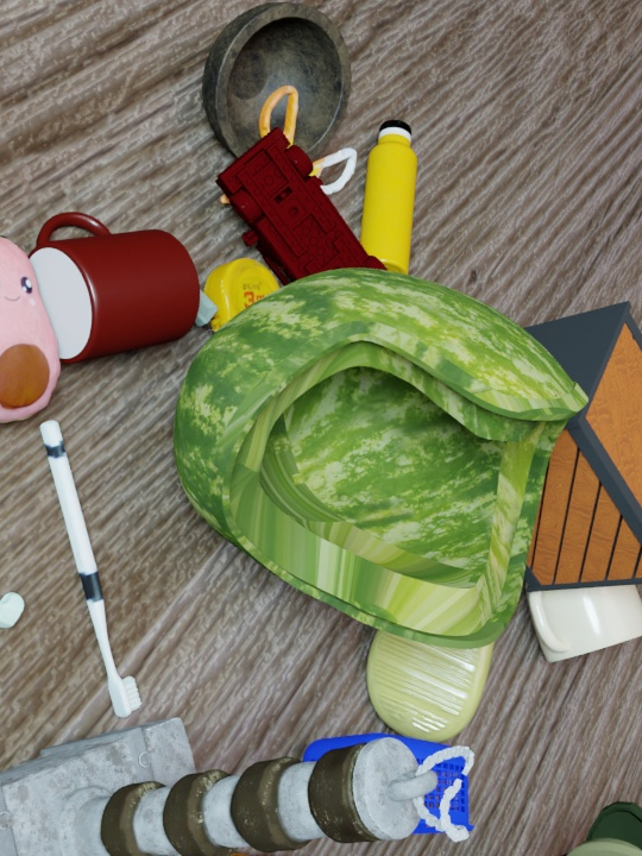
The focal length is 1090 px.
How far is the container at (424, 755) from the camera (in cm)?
76.8
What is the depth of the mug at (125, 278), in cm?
68.0
